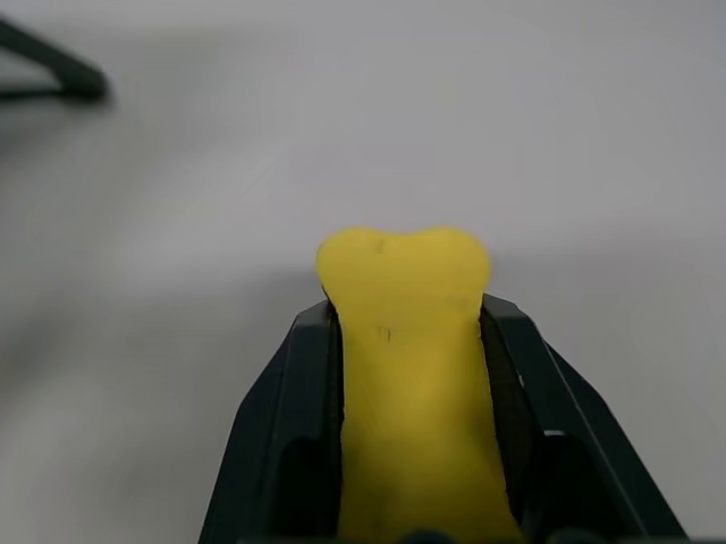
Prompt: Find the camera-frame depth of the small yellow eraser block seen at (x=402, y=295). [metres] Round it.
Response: 0.09 metres

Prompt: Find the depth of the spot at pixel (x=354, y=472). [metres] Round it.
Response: 0.08 metres

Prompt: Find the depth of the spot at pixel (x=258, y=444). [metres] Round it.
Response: 0.06 metres

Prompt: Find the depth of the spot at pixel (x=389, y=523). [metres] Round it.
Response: 0.07 metres

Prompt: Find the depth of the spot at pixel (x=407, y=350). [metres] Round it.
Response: 0.09 metres

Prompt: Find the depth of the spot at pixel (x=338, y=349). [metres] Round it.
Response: 0.08 metres

